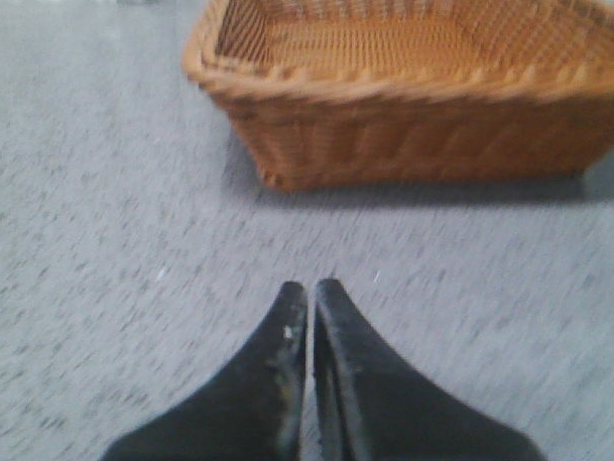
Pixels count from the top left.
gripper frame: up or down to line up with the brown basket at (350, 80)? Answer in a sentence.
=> To aim directly at the brown basket at (350, 80), the end effector must shift, in its own frame, up.
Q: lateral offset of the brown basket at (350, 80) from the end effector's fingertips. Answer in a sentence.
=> The side-to-side move that centers the gripper on the brown basket at (350, 80) is 0.7 inches to the right.
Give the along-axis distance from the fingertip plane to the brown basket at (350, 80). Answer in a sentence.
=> Ignoring sideways offset, the brown basket at (350, 80) is ahead of the fingertips along the tool axis by 3.8 inches.
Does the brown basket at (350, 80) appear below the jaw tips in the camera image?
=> No.
